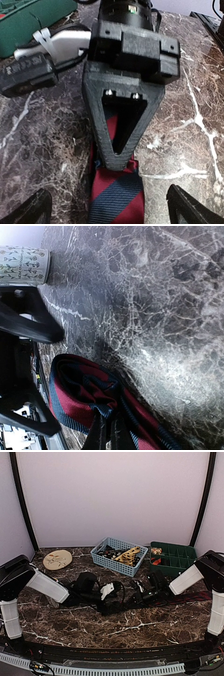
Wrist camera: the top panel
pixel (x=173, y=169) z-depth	14.4 cm.
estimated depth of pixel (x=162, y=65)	10.1 cm.
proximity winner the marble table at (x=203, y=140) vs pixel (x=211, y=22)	The marble table at (x=203, y=140).
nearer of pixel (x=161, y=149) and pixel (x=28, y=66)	Pixel (x=28, y=66).
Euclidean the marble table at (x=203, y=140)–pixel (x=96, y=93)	13.5 cm.
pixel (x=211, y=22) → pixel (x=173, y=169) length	53.2 cm.
